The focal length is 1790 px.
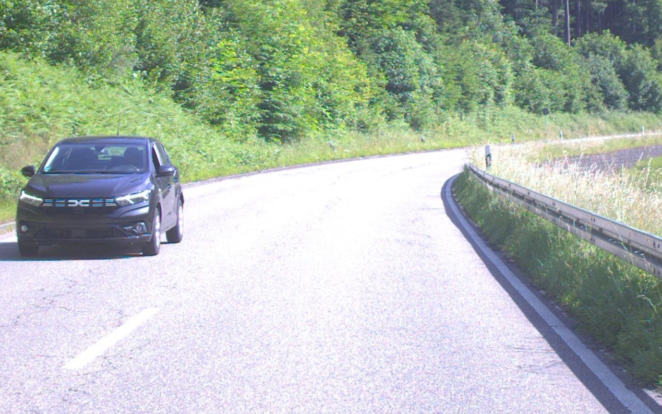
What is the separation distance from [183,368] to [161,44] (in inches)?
2185

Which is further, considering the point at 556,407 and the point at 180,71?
the point at 180,71

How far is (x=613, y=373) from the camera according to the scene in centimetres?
1175

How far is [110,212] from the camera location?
22852 mm

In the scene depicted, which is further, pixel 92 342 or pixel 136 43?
pixel 136 43

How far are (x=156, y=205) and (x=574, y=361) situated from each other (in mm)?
11109

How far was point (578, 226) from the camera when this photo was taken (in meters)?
21.1

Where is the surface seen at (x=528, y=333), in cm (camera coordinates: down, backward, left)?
(99, -1418, -157)

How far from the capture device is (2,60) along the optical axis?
3906cm

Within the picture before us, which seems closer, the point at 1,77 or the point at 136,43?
the point at 1,77

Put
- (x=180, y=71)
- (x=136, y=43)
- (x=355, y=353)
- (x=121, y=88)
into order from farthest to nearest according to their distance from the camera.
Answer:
(x=180, y=71) > (x=136, y=43) > (x=121, y=88) > (x=355, y=353)

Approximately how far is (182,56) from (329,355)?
55.0m

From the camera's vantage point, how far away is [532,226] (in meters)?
23.7

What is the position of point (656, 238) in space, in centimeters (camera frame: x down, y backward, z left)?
(25, -1405, -256)

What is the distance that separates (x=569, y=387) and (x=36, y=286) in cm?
848

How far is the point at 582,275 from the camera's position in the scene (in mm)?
16665

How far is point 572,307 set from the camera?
16272mm

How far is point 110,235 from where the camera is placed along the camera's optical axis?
74.8 ft

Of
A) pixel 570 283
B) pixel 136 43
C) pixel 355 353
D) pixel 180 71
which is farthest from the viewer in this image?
pixel 180 71

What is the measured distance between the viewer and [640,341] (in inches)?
488

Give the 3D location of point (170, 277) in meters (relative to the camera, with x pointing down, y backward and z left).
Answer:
(0.75, -19.27, 1.73)

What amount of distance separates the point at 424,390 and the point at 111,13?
46.6 metres

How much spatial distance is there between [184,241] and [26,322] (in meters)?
10.9
